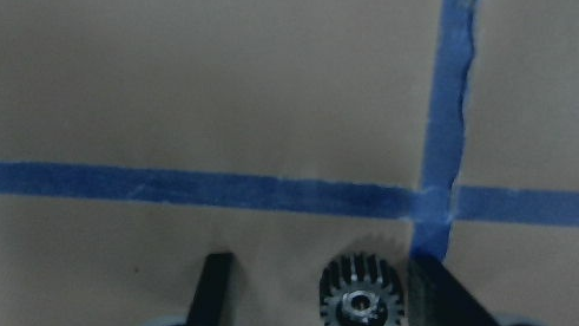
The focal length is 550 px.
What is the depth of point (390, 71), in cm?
13.5
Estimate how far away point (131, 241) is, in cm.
15.1
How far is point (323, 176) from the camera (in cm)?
14.3
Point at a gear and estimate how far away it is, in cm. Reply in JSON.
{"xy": [360, 286], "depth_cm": 14.0}
